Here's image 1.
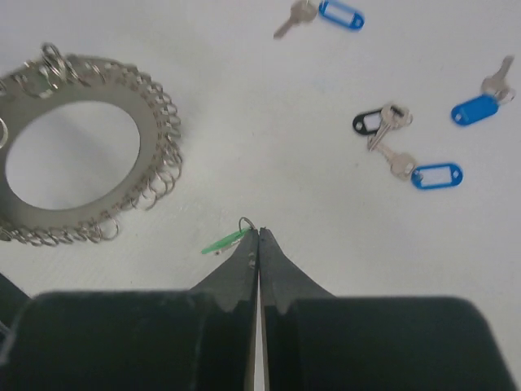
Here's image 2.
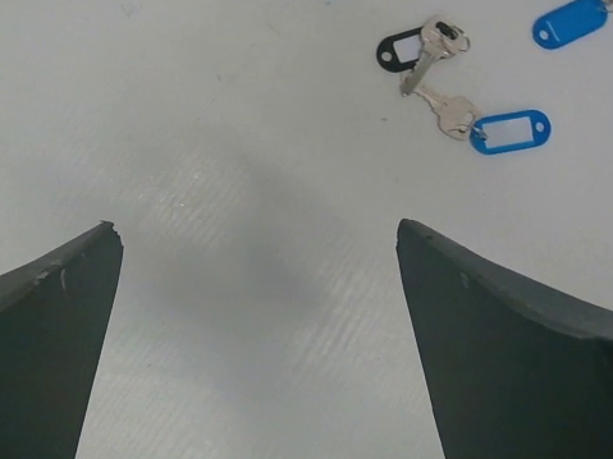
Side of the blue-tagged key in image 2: right.
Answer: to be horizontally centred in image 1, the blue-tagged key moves left.
